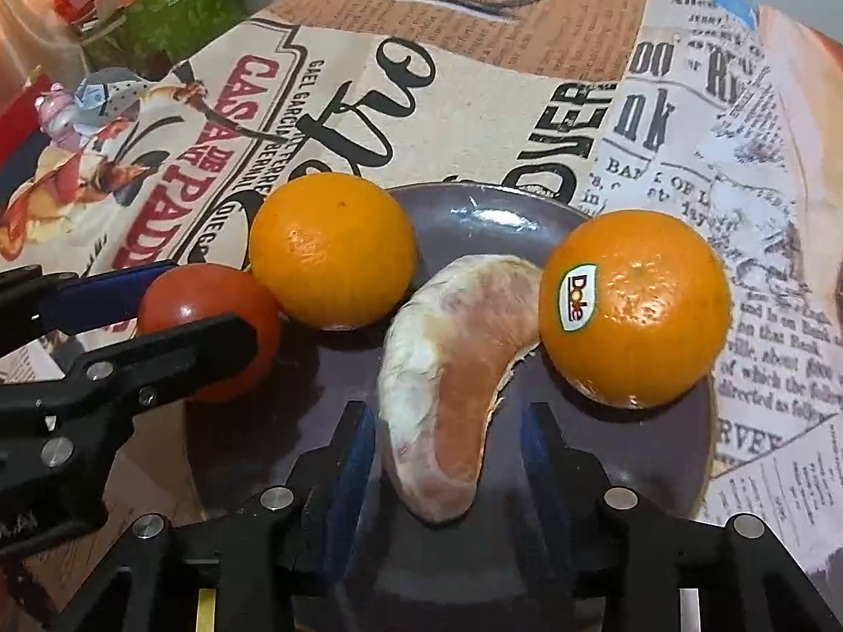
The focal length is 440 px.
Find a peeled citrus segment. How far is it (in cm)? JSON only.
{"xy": [455, 343], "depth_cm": 14.4}
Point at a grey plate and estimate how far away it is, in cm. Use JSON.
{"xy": [466, 591], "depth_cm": 11.7}
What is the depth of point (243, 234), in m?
0.21
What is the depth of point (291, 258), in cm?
14.4
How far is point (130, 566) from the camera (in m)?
0.05
